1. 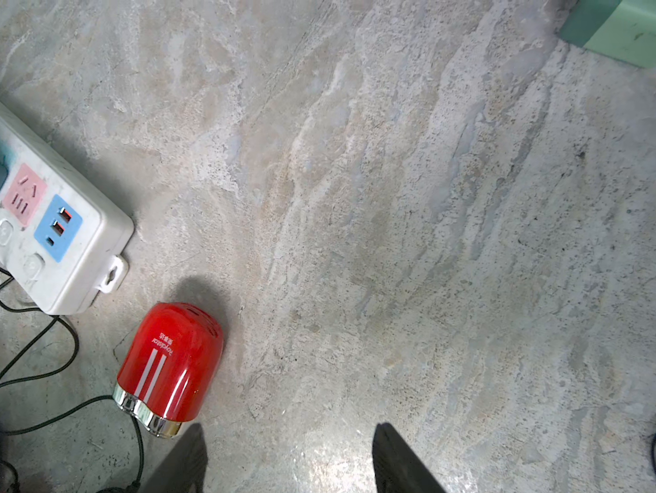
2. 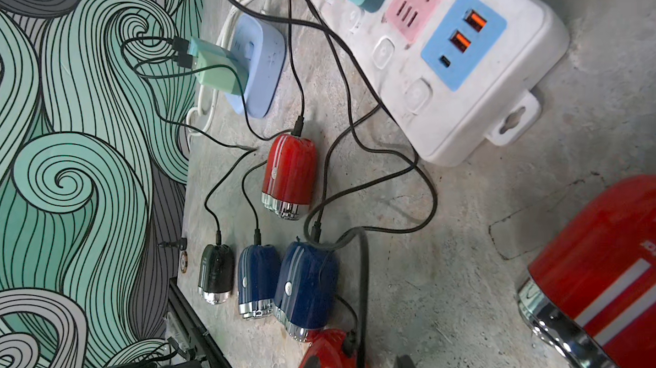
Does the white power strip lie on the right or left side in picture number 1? left
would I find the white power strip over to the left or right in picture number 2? right
